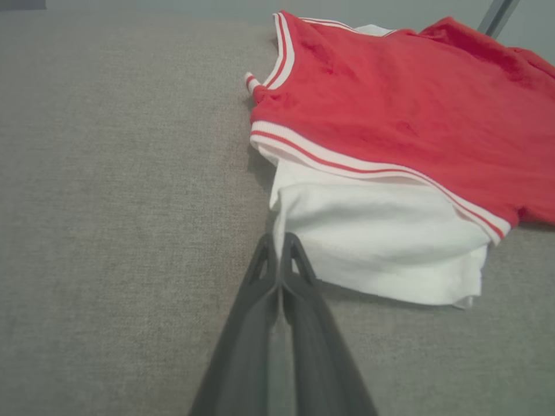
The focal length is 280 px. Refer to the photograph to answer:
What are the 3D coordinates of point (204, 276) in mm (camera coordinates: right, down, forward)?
(-33, 31, 128)

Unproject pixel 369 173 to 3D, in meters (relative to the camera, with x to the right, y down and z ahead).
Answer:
(0.053, -0.020, 0.163)

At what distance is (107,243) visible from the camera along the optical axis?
0.428 feet

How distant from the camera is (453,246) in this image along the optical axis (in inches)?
5.49

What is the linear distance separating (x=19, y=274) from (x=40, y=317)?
0.075 feet

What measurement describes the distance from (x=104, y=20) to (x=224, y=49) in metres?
0.14

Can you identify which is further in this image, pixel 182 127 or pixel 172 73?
pixel 172 73

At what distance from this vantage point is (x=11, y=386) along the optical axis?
0.320 ft

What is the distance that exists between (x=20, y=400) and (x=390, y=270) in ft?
0.52

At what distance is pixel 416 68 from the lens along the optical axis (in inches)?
10.31

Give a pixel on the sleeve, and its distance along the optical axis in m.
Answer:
[377,242], 0.130 m

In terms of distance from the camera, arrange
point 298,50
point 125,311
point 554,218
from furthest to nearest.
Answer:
point 298,50
point 554,218
point 125,311

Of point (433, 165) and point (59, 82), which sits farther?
point (59, 82)

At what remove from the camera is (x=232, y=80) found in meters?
0.23

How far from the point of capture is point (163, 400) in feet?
0.34

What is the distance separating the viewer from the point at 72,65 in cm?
21.9

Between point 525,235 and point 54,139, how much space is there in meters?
0.29

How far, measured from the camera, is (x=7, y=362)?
101 millimetres
